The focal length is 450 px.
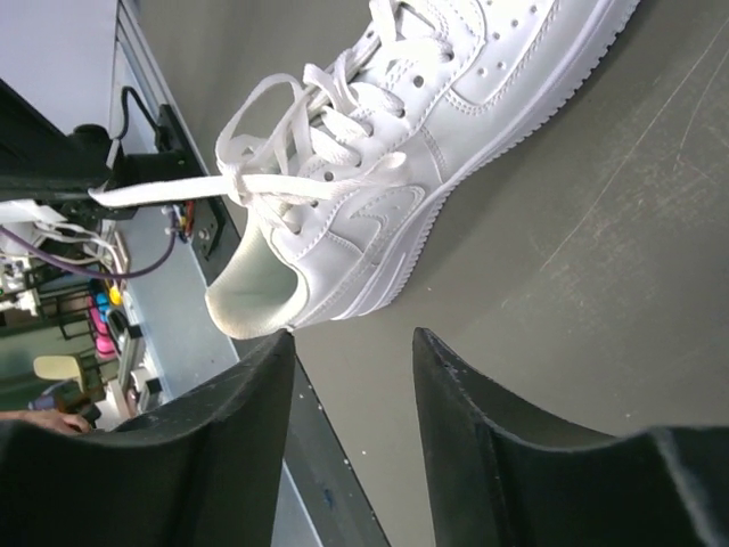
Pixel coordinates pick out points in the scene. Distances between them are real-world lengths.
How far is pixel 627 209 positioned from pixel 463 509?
0.160 m

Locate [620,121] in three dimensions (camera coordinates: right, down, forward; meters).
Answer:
(0.107, -0.065, 0.184)

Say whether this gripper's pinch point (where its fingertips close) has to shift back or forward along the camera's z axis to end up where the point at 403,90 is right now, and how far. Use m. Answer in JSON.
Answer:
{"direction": "forward", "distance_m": 0.019}

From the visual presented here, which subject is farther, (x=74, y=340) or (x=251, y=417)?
(x=74, y=340)

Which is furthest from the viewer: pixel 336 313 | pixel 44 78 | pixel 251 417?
pixel 44 78

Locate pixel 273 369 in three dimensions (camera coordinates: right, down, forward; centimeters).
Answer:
(-2.2, 2.3, 11.1)

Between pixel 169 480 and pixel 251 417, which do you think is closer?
pixel 169 480

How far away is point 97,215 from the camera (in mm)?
473

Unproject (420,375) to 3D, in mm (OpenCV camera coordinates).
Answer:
(17, 30, 135)

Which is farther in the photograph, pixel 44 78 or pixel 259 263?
pixel 44 78

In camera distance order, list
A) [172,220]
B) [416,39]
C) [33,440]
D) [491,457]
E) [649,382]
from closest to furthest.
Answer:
[33,440]
[491,457]
[416,39]
[649,382]
[172,220]

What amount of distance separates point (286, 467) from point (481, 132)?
1.438 feet

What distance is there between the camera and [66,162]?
0.755 feet

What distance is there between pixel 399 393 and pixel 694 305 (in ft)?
0.656

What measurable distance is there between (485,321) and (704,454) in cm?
22.9

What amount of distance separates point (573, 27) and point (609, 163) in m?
0.060

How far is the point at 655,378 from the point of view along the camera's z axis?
193 millimetres

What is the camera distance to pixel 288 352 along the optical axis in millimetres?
133

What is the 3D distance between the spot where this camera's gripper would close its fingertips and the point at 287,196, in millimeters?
72

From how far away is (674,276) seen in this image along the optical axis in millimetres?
180

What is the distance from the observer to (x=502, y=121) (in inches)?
7.30

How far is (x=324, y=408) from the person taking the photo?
41.7 centimetres

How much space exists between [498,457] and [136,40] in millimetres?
741

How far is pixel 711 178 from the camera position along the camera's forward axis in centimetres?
16.5

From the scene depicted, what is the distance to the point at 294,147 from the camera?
0.641ft

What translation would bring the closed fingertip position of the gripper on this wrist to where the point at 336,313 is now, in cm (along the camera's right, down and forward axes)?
(-1.3, 0.2, 12.3)

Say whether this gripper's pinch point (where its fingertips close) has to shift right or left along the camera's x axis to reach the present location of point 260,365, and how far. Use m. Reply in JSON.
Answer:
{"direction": "left", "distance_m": 0.021}
